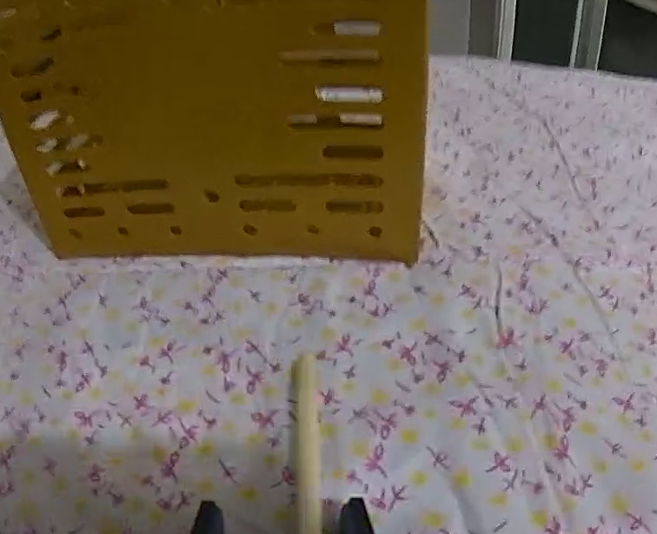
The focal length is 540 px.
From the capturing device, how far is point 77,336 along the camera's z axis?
0.17m

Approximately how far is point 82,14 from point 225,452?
0.454 feet

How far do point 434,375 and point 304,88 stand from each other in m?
0.09

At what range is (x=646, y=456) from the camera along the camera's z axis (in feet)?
0.41

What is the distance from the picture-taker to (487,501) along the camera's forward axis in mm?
121

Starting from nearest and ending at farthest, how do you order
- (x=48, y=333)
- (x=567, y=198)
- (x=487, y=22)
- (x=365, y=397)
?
(x=365, y=397)
(x=48, y=333)
(x=567, y=198)
(x=487, y=22)

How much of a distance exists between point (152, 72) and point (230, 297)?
8.0cm

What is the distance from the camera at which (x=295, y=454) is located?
5.27 inches

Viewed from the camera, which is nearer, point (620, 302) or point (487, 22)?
point (620, 302)

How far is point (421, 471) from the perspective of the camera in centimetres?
12.9

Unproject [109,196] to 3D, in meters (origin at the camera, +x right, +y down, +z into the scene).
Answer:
(-0.079, -0.029, 0.186)

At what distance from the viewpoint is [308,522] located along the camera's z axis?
0.12 meters

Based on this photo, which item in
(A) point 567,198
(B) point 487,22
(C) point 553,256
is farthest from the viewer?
(B) point 487,22

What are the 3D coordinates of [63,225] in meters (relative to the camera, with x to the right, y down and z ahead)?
(-0.105, -0.020, 0.196)

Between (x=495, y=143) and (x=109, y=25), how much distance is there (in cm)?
18.6

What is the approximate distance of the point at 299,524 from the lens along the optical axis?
11.7 centimetres

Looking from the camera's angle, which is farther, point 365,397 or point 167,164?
point 167,164

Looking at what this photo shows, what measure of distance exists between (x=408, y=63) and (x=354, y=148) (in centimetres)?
3.4

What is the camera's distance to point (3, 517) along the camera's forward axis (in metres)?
0.12

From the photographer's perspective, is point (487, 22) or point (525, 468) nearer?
point (525, 468)

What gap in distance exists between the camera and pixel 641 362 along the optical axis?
0.498 feet

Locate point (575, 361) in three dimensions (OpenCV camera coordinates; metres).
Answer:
(0.078, 0.026, 0.153)

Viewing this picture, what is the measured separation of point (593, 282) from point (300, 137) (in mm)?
114
